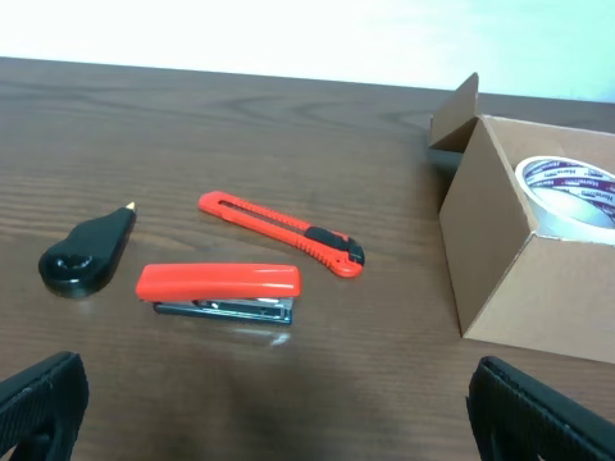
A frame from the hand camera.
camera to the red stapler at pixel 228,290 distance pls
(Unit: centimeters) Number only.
25.5
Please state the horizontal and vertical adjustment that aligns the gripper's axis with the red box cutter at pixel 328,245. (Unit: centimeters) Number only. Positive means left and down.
[-4.0, 7.8]
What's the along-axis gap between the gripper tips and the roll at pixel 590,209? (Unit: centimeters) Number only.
19.4
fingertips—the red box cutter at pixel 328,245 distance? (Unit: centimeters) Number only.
23.0
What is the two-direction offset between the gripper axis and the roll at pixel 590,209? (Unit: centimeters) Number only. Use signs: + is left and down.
[-21.8, 4.0]
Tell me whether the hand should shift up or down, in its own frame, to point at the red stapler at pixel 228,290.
down
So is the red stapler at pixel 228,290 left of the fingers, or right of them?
left
